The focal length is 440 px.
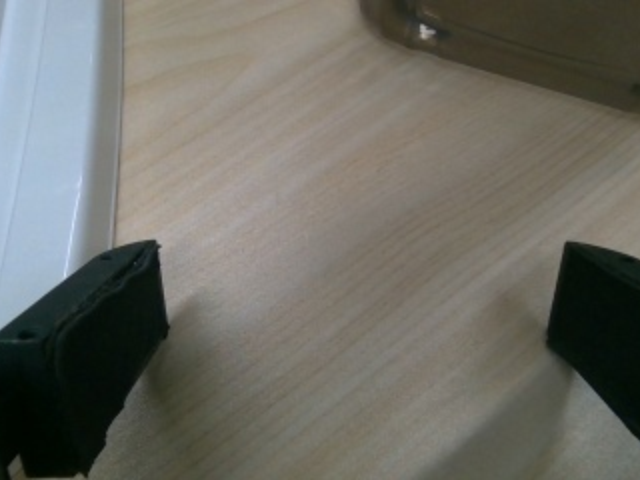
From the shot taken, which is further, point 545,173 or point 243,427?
point 545,173

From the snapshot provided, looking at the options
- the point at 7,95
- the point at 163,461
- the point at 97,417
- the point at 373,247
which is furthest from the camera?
the point at 7,95

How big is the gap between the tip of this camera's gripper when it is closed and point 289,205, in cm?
2.4

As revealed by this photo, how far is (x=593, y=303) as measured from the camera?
0.078 meters

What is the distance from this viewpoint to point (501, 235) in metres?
0.110

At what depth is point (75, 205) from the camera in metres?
0.114

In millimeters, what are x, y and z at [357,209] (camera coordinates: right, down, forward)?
(10, -8, 113)

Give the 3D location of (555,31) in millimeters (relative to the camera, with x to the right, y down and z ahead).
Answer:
(78, -69, 142)

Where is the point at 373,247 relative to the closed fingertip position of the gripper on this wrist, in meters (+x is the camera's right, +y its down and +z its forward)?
(0.004, -0.006, -0.005)

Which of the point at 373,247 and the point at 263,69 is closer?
the point at 373,247

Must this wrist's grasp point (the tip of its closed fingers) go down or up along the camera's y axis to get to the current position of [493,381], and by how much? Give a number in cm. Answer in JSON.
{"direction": "down", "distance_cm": 2.3}

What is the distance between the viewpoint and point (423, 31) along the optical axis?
0.470ft

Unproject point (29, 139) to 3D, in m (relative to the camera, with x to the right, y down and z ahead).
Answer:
(-0.084, -0.029, 0.124)

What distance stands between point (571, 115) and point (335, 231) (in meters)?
0.080

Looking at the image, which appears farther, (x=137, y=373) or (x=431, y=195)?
(x=431, y=195)

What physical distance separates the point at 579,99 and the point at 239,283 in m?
0.114

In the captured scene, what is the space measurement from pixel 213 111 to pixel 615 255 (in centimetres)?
10.7

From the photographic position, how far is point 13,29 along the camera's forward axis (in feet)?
0.472

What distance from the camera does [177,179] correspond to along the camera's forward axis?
0.386 feet

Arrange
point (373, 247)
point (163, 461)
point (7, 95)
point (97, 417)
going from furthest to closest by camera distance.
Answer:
point (7, 95)
point (373, 247)
point (163, 461)
point (97, 417)

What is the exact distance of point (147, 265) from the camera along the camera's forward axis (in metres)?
0.079

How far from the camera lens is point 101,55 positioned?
13.8 centimetres

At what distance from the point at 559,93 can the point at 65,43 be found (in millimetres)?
158

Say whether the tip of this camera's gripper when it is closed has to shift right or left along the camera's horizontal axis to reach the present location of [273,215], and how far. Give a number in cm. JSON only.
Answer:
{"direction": "left", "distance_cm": 2.1}

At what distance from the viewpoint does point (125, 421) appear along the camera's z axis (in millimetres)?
90

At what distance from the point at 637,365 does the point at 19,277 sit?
0.426 feet

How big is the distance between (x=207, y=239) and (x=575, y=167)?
0.332ft
